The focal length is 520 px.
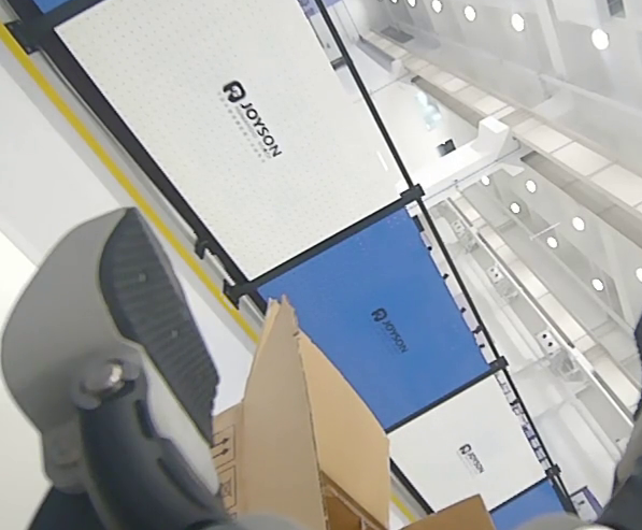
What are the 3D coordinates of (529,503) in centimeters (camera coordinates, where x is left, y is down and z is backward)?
(-177.1, 205.9, -429.8)

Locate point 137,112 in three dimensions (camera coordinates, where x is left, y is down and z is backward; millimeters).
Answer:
(829, -695, -2422)

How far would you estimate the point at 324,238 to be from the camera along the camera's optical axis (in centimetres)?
281.8

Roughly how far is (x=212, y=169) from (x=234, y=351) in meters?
0.889

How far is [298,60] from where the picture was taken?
2332 mm

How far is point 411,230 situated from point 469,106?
9.373 meters

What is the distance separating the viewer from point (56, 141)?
2.090 metres

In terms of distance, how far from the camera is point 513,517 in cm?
436.4

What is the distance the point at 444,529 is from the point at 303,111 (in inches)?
84.10

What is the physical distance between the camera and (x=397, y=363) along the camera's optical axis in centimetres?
331.5

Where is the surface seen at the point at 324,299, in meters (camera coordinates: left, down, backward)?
(-0.028, 0.195, -3.020)

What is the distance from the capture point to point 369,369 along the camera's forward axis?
3321 millimetres

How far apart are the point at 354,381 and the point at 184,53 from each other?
2.144 metres

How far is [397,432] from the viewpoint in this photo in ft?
11.961

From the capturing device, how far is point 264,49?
7.538ft

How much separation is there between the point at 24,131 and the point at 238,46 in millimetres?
909

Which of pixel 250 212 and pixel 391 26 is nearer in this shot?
pixel 250 212

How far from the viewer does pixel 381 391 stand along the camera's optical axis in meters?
3.429

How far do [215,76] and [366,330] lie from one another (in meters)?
1.668
